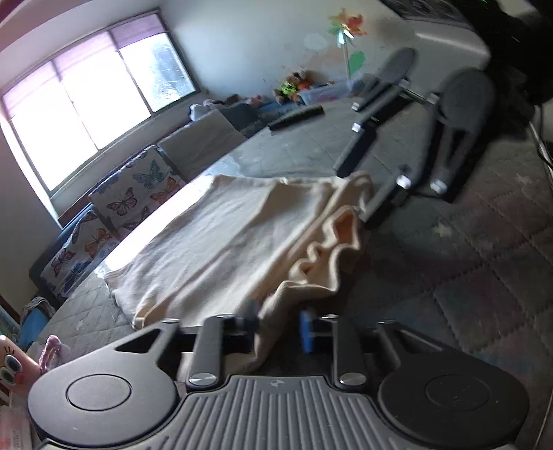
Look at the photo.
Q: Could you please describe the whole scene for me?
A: A cream-coloured piece of fabric lies on a dark grey quilted surface, with black gripper parts visible at the bottom and upper right. Behind it are cushions, some with a butterfly pattern, and a bright window on the left. Various small items, some of them colourful, sit along the far side near a pale wall.
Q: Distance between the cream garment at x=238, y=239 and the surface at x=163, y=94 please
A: 295.3 cm
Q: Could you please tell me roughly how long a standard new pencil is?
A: A standard new pencil is about 19 centimetres long.
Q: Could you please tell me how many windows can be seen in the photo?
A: There is one window in view.
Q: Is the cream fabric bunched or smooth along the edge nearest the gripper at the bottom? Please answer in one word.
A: Bunched
